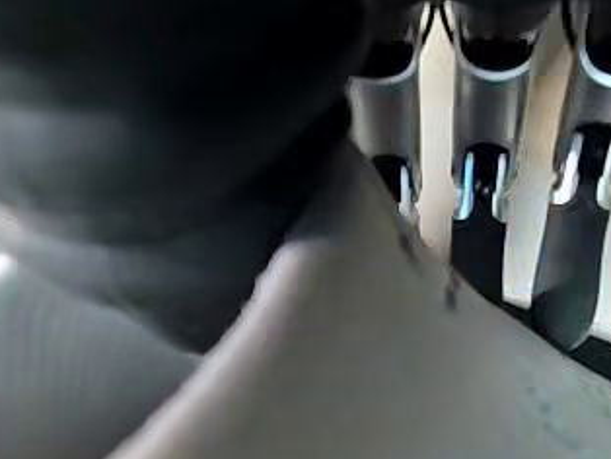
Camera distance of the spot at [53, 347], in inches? 2.7 inches
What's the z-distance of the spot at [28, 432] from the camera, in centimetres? 6.6 centimetres
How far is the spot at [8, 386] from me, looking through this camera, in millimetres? 68 millimetres
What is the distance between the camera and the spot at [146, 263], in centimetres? 6.0 centimetres
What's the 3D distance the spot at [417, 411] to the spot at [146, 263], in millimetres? 37 millimetres
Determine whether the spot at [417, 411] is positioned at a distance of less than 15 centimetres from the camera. Yep
